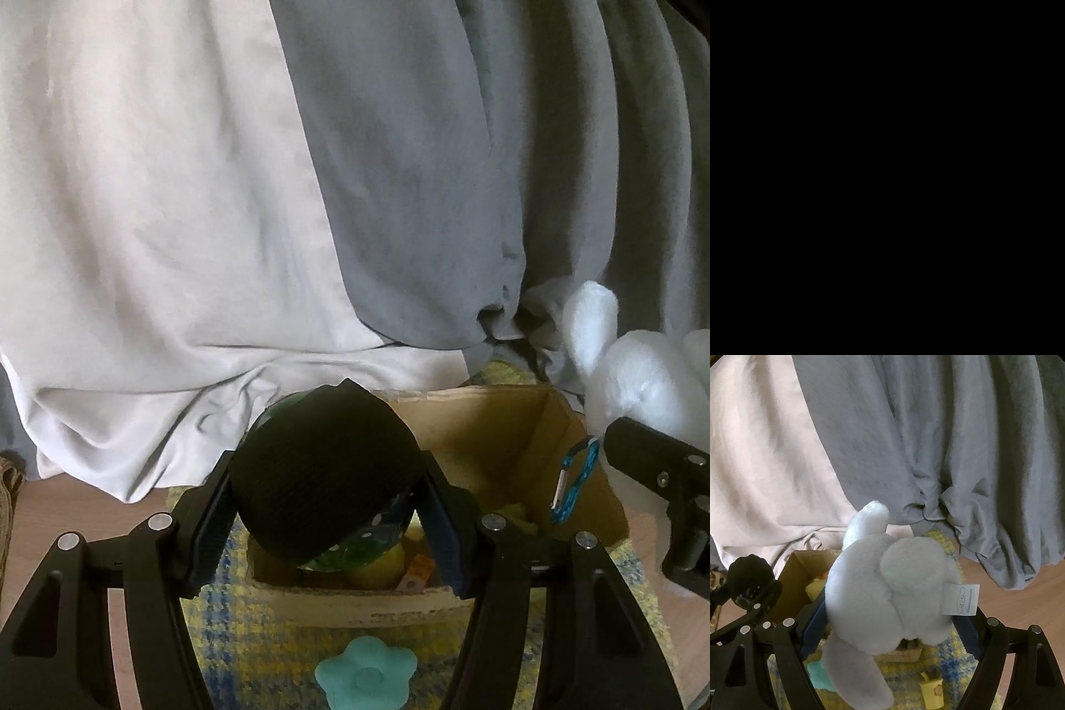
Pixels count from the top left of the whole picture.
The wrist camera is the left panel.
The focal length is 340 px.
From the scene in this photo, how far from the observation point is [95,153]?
19.3cm

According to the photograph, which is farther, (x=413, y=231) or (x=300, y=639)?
(x=413, y=231)

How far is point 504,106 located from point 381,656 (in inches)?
20.23

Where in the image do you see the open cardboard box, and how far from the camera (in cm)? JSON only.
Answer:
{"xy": [504, 437], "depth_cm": 27.8}

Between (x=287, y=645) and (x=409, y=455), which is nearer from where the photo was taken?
(x=409, y=455)

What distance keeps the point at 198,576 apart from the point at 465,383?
1.539 ft

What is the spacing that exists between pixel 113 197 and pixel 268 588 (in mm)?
332

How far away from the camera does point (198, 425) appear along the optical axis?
36.2 centimetres

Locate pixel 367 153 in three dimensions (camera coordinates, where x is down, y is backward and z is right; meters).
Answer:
(-0.193, -0.281, 0.016)

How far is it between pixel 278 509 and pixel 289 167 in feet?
1.113

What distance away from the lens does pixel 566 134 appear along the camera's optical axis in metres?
0.252

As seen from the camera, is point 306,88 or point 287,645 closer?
point 287,645

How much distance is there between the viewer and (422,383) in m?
0.455

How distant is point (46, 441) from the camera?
236 millimetres

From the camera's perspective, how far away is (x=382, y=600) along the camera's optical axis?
0.452ft

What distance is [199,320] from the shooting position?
1.046 feet

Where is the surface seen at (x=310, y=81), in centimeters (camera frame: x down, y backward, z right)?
(-27.0, -24.8, -3.6)

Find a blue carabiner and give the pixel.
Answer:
(575, 480)

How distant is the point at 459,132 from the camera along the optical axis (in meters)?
0.242
